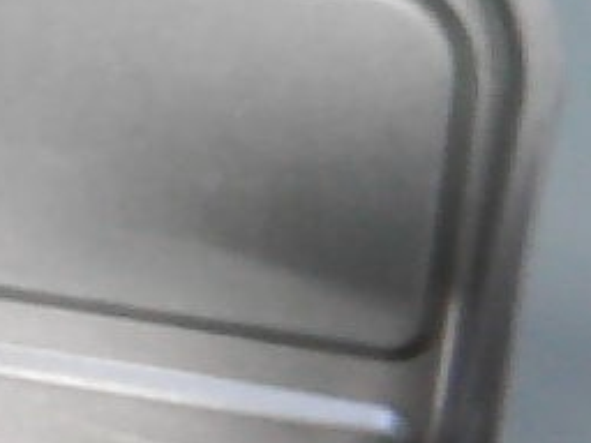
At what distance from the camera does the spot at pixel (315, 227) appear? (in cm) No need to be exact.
Somewhere near 11 cm.
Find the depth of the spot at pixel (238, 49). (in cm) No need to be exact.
Maybe 11 cm.
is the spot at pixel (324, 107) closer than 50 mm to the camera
no
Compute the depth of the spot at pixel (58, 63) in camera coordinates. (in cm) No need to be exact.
11 cm, roughly.
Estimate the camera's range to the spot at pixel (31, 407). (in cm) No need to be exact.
Its depth is about 12 cm.
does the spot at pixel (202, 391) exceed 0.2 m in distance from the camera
no
